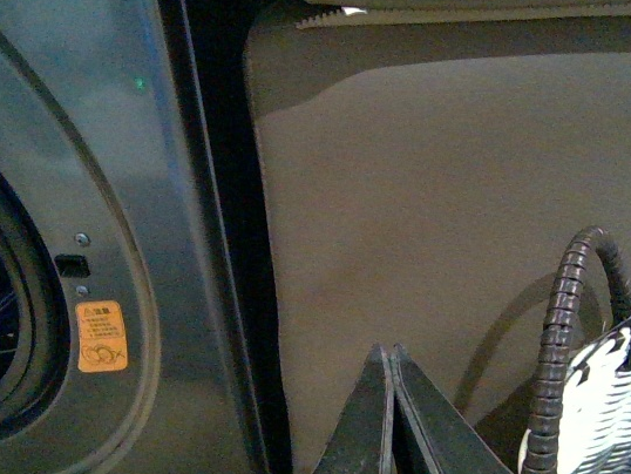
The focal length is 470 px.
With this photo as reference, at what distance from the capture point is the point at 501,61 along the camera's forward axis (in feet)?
0.743

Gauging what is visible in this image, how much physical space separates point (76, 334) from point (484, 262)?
274mm

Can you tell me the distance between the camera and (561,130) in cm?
23.9

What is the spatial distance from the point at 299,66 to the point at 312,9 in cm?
2.7

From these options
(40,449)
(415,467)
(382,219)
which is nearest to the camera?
(415,467)

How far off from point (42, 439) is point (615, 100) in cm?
45.9

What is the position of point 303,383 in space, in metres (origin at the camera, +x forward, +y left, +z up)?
(0.353, 0.009, -0.111)

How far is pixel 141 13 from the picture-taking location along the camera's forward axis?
0.708 feet

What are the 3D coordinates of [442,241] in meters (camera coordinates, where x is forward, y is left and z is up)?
(0.276, -0.076, -0.003)

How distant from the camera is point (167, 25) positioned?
222 mm

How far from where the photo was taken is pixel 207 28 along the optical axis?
24.5 centimetres

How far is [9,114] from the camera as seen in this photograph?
0.247m

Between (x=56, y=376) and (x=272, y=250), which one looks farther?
(x=56, y=376)

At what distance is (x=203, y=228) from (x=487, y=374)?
0.713 feet

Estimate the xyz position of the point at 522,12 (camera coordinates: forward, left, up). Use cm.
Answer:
(21.6, -9.7, 10.5)

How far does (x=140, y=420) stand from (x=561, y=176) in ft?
1.086

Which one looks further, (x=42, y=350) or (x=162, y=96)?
(x=42, y=350)

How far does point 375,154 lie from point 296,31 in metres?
0.074

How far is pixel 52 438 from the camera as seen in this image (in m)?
0.373

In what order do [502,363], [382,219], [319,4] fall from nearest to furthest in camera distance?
1. [319,4]
2. [382,219]
3. [502,363]

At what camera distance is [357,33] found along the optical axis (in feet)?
0.756

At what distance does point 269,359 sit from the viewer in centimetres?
36.6

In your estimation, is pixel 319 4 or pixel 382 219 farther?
pixel 382 219
